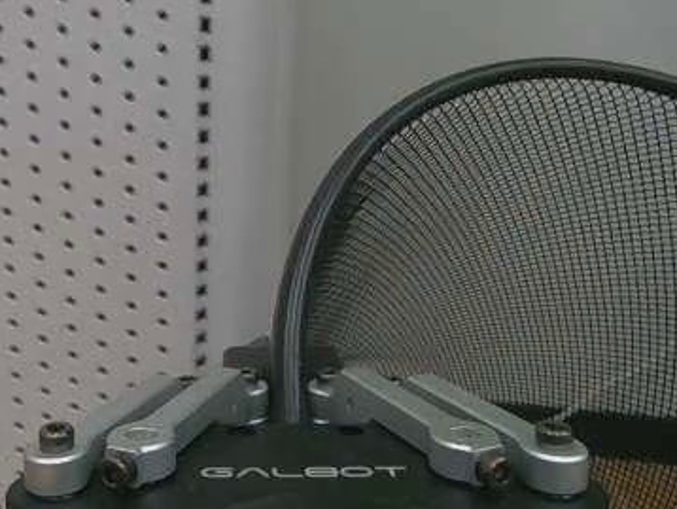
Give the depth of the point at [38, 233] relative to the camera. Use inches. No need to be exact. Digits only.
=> 15
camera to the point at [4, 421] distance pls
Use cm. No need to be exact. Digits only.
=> 41
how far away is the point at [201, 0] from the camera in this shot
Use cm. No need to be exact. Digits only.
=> 35
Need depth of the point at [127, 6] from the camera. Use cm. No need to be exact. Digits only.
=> 34
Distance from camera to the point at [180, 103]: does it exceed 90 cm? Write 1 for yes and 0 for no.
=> 0
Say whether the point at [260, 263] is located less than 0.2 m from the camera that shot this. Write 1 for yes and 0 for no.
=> 0
